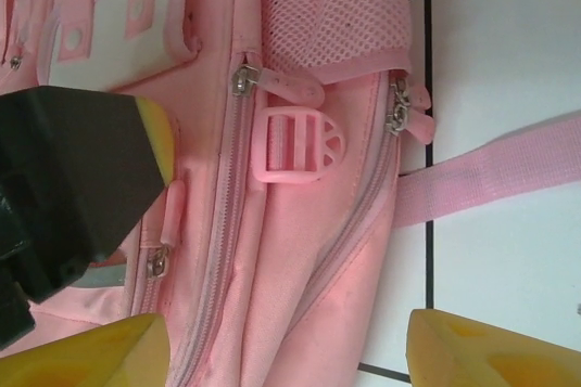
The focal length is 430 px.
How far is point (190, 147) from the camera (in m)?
0.200
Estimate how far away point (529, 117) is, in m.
0.191
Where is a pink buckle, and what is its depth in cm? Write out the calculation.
Location: (298, 143)
Edges: (252, 145), (344, 145)
Span in pixels = 344 - 252 = 92 px
True span ~ 4.0 cm
Distance from the camera = focal length * true span / span in pixels = 430 * 4.0 / 92 = 18.7 cm
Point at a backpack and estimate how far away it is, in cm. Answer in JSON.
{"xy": [262, 24], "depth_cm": 21.2}
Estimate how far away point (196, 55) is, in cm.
20.8
